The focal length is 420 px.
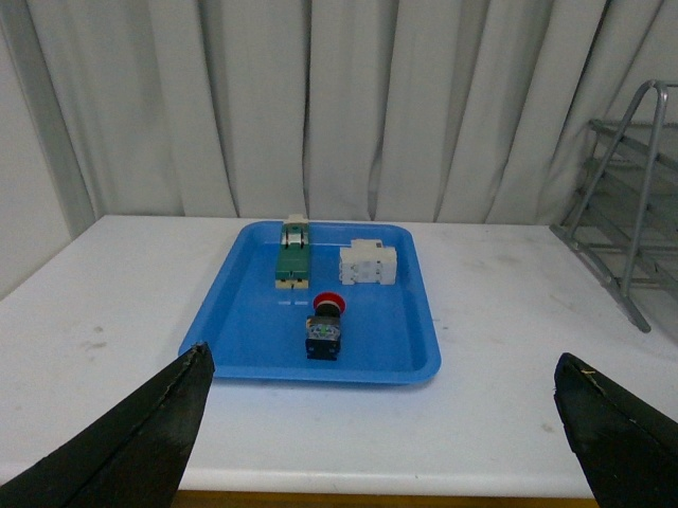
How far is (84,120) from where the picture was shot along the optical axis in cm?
65.4

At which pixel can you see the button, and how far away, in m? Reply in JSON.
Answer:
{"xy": [325, 327], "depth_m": 0.460}

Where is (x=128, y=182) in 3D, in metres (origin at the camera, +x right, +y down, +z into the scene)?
(-0.358, -0.133, 0.717)

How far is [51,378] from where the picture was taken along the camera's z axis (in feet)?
1.443

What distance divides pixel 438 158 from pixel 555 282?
0.258m

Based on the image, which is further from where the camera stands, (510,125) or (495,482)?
(510,125)

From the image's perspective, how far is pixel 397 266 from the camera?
0.622 meters

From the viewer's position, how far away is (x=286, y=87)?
0.615 meters

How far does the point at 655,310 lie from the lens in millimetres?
542

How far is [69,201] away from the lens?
686 mm

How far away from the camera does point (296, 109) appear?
2.083 ft

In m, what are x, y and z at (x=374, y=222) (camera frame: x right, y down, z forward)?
(0.063, -0.066, 0.747)

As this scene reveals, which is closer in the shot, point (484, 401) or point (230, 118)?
point (484, 401)

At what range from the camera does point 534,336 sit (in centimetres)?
50.3

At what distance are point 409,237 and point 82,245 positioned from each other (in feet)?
1.731

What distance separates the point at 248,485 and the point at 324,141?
0.493 metres

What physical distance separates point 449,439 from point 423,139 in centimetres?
44.9

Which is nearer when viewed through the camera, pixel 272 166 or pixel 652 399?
pixel 652 399
